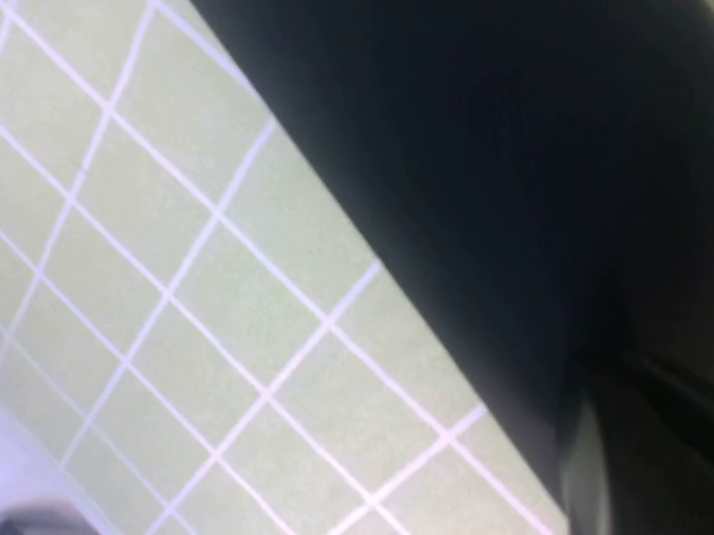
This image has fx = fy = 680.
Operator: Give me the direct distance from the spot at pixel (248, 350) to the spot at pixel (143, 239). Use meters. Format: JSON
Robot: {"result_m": 0.051}
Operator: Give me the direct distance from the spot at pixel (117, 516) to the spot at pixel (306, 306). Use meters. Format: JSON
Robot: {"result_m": 0.158}
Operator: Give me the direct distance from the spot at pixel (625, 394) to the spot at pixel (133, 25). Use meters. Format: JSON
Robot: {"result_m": 0.171}
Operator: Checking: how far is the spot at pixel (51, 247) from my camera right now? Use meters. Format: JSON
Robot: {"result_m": 0.253}
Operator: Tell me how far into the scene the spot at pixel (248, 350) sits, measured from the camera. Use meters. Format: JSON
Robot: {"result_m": 0.222}
